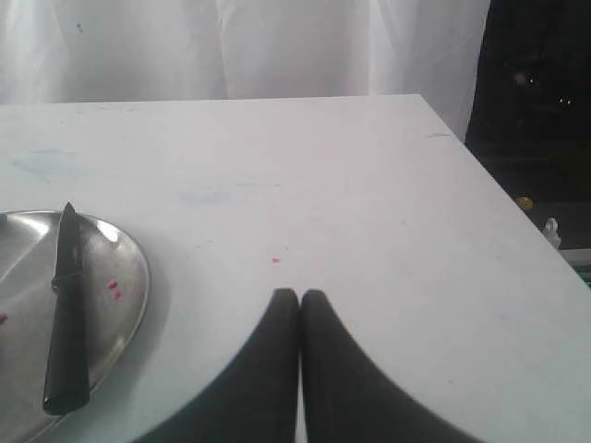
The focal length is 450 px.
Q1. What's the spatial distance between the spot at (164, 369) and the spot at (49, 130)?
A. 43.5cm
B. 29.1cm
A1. A

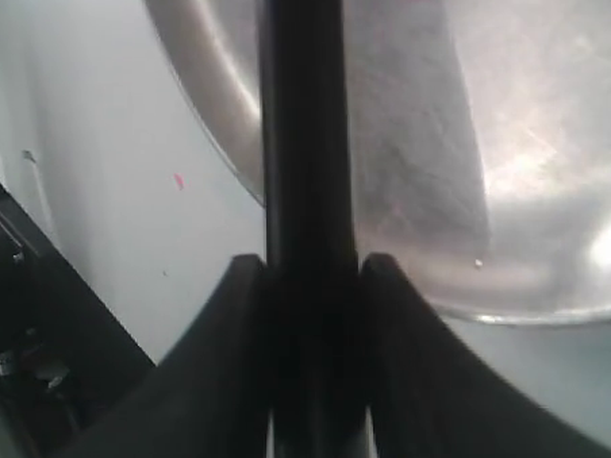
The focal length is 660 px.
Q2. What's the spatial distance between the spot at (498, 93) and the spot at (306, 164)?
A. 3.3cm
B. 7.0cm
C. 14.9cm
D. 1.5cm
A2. B

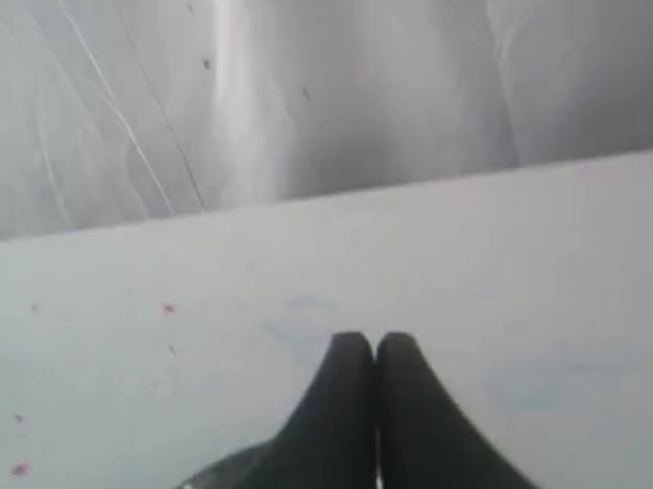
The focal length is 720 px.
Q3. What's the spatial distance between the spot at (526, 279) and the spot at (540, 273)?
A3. 1.3cm

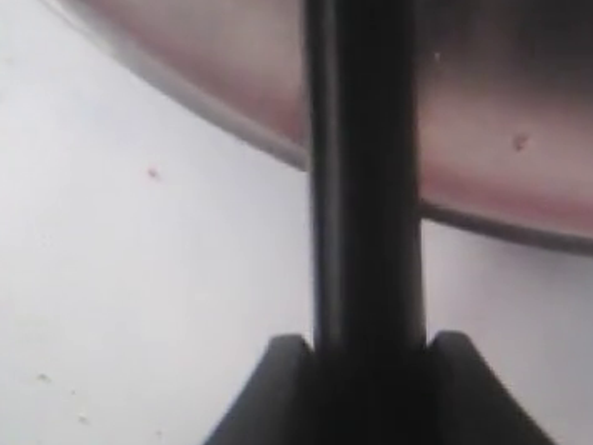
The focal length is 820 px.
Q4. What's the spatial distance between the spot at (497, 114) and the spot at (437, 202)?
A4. 1.5cm

